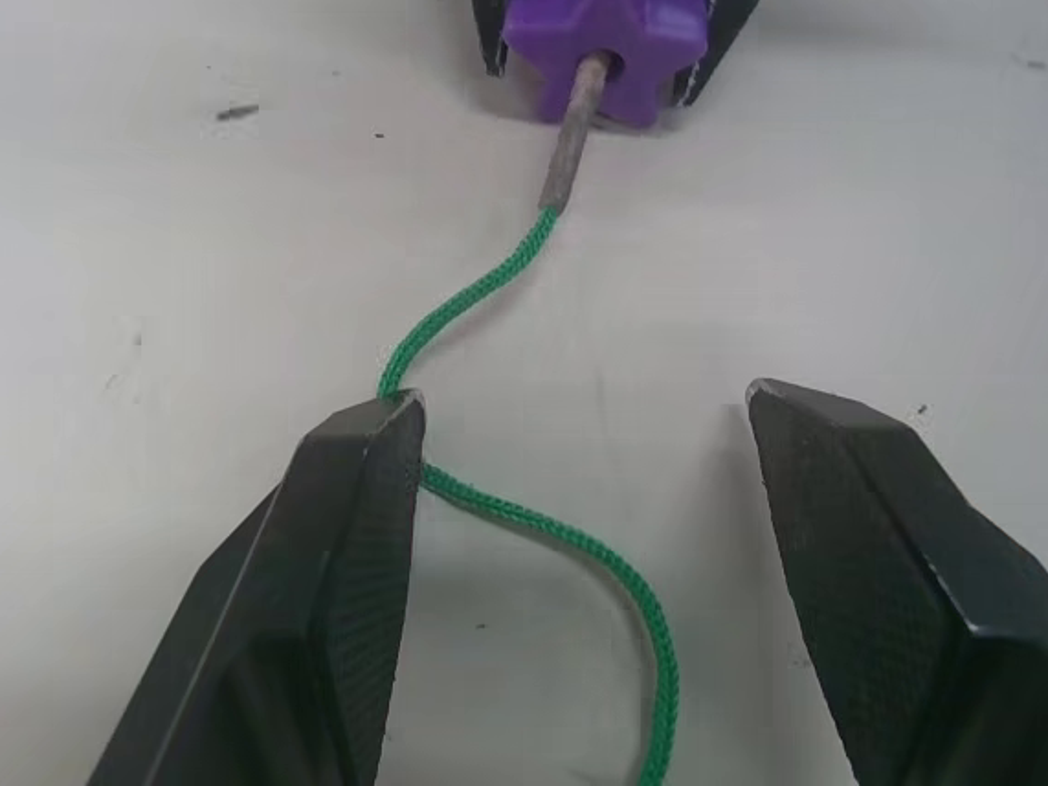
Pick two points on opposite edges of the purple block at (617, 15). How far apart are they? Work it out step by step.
Actual size ≈ 3.0 cm
Endpoints: (507, 15), (705, 15)
Size in pixels = 705 - 507 = 198 px
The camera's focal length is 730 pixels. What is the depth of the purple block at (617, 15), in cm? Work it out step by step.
Distance from the camera = focal length * actual size / size in pixels = 730 * 3.0 / 198 = 11.1 cm
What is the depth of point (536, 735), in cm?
8.5
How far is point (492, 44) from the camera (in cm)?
12.0
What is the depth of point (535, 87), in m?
0.131
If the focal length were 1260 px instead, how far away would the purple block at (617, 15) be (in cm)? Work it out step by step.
Distance from the camera = focal length * actual size / size in pixels = 1260 * 3.0 / 198 = 19.1 cm
